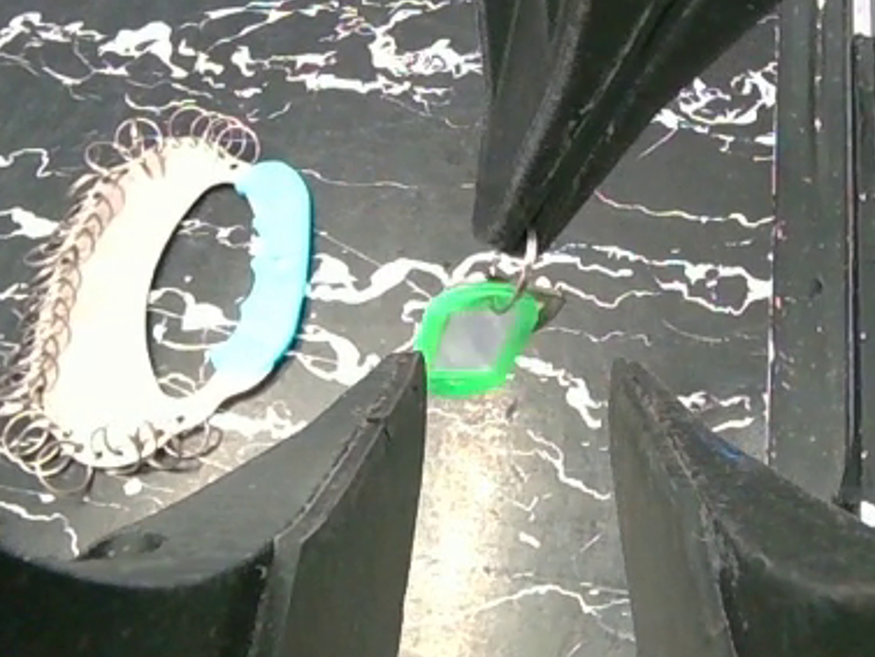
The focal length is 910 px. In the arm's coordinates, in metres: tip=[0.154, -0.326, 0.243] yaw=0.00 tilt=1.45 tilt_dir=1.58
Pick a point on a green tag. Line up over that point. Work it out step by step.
Green tag: pixel (474, 335)
Where the gripper would land: (556, 645)
Offset right in the picture ≈ -0.009 m
Offset up in the picture ≈ 0.019 m
Picture right, in the arm's axes = (cos(yaw), sin(yaw)) = (cos(0.00), sin(0.00)) = (1.000, 0.000)
Picture up, in the arm's axes = (-sin(yaw), cos(yaw)) = (0.000, 1.000)
Move = offset right × picture right + offset up × picture up = -0.009 × (1.000, 0.000) + 0.019 × (0.000, 1.000) = (-0.009, 0.019) m
New position = tip + move = (0.154, -0.326) + (-0.009, 0.019) = (0.145, -0.307) m
Distance to move = √((-0.009)² + 0.019²) = 0.021 m
Lined up already (within 0.02 m)? 0.021 ≥ 0.02, so no
